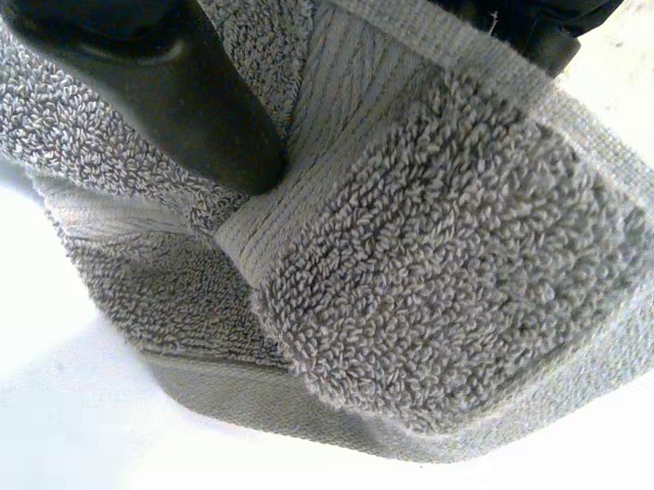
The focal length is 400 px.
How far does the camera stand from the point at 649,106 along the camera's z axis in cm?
51.7

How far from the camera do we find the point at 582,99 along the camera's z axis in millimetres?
559

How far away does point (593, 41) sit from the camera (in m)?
0.530

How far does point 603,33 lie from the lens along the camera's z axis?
52.1 cm

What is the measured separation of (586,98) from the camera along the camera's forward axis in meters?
0.557

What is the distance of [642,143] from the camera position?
1.752ft

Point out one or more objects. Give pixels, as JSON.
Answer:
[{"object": "flat woven band", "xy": [327, 92]}]

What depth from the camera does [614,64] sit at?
1.719 ft
